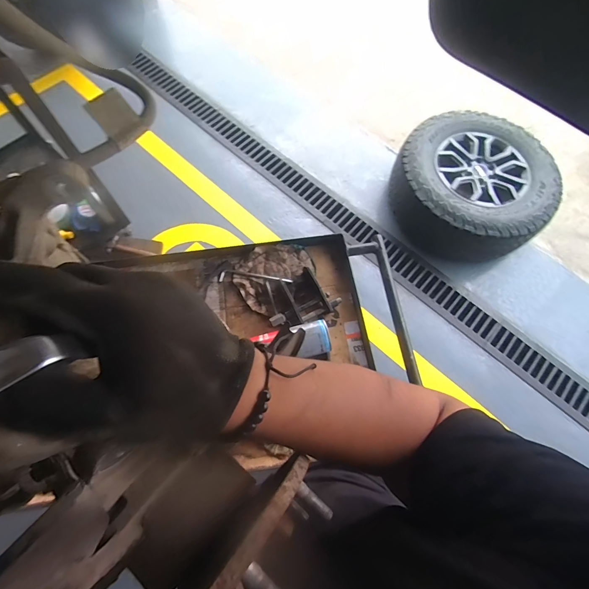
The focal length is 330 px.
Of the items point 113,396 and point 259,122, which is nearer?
point 113,396

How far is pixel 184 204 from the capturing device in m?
1.796

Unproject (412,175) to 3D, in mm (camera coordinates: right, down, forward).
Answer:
(555, -560, 1548)

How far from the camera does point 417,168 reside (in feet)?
5.018

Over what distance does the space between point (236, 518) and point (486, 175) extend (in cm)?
182.8

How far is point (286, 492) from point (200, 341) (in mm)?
118

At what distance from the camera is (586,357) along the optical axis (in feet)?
4.708

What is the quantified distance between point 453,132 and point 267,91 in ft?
3.591

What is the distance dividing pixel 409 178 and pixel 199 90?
1548 millimetres

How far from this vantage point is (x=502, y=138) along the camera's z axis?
162.1 centimetres

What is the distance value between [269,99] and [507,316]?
179.6 centimetres

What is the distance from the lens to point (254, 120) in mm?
2126

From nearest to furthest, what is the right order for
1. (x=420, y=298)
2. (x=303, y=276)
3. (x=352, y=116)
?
(x=303, y=276) → (x=420, y=298) → (x=352, y=116)

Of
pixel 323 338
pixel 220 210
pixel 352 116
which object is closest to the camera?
pixel 323 338

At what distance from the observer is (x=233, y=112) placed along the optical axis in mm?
2119

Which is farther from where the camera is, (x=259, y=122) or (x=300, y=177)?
(x=259, y=122)

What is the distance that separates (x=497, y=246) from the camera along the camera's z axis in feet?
4.814

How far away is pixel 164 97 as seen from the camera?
2.063 meters

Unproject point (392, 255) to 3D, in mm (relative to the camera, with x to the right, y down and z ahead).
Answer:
(504, -199, 1683)

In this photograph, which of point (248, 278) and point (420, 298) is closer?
point (248, 278)

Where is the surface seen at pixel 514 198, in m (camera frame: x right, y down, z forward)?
(1.012, -0.442, 1.500)

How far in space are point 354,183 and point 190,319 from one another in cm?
186.3

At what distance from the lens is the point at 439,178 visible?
1.525 m
